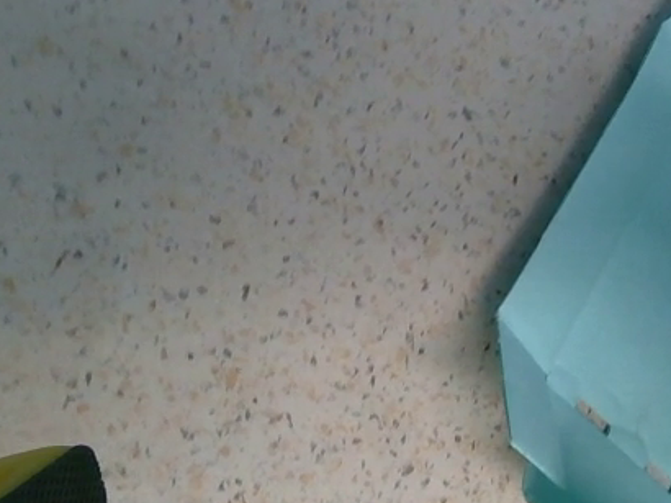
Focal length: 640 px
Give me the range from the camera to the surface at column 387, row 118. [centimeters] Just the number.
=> 20.4
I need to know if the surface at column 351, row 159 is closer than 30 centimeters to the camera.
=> yes
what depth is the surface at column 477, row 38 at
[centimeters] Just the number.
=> 22.0
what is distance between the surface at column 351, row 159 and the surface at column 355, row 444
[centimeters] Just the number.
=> 8.8
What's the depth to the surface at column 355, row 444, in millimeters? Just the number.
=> 195
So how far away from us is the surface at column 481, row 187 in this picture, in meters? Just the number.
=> 0.217
